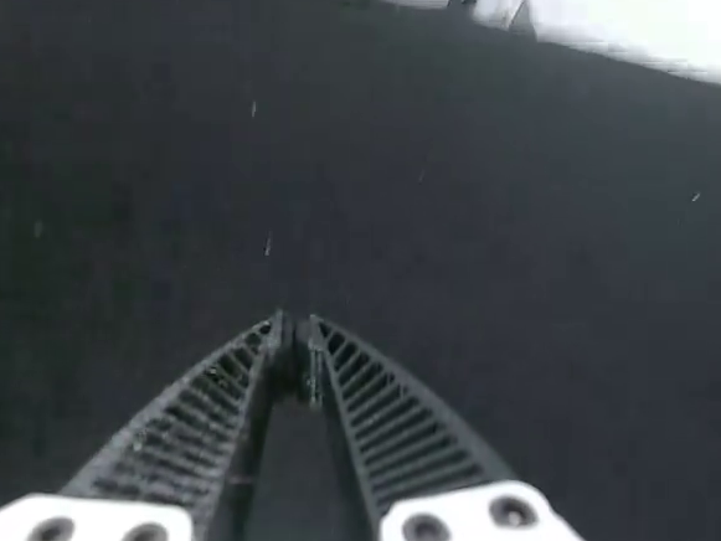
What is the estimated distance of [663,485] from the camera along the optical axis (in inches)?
8.86

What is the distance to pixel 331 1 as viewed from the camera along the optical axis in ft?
1.261

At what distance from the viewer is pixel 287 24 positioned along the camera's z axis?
0.356 m

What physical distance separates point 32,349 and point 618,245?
0.916 feet

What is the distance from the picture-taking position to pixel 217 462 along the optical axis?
9.2 cm

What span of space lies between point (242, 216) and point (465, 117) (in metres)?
0.162

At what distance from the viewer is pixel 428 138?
0.321 meters

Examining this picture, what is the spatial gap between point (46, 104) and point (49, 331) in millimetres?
126

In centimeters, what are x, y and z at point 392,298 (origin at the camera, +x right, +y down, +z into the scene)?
(1.4, 1.2, 24.8)

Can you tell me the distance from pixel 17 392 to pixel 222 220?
0.104 m

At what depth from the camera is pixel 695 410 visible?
25.1 cm

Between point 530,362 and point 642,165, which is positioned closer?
point 530,362

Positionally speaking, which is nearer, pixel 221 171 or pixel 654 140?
pixel 221 171

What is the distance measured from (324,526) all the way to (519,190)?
206 millimetres

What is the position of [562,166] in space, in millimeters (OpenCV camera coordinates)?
(121, -62, 334)

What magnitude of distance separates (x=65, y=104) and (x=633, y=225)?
306mm

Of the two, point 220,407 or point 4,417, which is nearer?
point 220,407

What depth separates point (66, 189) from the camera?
9.50 inches

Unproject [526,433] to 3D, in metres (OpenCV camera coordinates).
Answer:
(0.066, 0.065, 0.224)

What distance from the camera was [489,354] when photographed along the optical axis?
24.3 centimetres

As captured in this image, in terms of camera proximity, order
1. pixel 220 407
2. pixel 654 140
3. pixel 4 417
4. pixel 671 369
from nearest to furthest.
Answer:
pixel 220 407
pixel 4 417
pixel 671 369
pixel 654 140

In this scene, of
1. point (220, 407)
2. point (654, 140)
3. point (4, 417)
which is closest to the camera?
point (220, 407)

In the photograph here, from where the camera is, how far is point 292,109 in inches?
12.13
